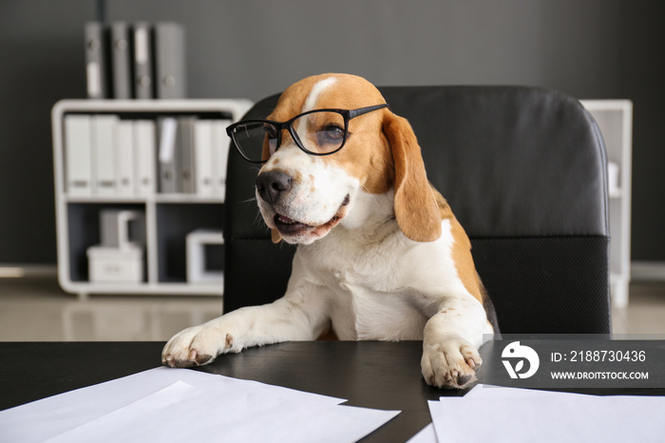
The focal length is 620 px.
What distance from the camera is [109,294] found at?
3.65m

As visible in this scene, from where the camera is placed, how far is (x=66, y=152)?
3.48m

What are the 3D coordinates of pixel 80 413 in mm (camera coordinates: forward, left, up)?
(547, 221, -168)

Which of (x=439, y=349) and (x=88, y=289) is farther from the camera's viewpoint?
(x=88, y=289)

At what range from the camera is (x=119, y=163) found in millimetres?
3498

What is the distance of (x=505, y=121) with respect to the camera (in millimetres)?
1214

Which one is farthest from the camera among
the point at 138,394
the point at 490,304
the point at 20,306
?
the point at 20,306

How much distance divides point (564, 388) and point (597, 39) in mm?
3525

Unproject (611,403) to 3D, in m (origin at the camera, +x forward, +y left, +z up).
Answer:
(0.53, -0.24, -0.16)

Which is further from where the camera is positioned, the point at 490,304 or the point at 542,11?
the point at 542,11

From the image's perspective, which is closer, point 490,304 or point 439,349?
point 439,349

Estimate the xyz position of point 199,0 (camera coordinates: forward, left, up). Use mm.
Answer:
(3820, 812, 1353)

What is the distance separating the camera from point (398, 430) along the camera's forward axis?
501mm

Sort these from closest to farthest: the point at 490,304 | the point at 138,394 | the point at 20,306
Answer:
the point at 138,394 < the point at 490,304 < the point at 20,306

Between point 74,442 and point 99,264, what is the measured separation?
3.25 metres

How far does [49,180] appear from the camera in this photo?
3994mm

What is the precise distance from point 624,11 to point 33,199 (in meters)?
3.76

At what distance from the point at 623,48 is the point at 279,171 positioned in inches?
134

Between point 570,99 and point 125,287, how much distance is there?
9.46 ft

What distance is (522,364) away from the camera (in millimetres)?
590

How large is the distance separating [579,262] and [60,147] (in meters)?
3.10

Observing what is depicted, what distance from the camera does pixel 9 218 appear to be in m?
4.01

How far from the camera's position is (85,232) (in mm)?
3760
